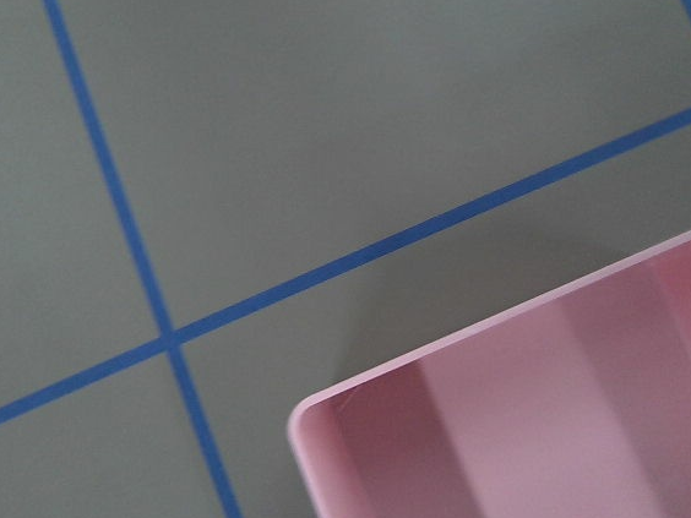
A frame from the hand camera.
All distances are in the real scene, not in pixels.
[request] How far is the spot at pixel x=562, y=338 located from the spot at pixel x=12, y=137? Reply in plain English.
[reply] Looks like 39.1 cm.
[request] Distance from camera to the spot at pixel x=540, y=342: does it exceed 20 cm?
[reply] yes
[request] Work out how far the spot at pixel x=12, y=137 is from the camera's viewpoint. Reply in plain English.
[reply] 38.9 cm, roughly.
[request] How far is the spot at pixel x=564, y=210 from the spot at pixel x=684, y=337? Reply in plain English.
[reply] It comes to 10.6 cm.
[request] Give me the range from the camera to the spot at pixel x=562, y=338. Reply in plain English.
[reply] The spot at pixel x=562, y=338 sits about 35.9 cm away.
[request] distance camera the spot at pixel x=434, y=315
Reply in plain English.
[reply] Its depth is about 37.0 cm.
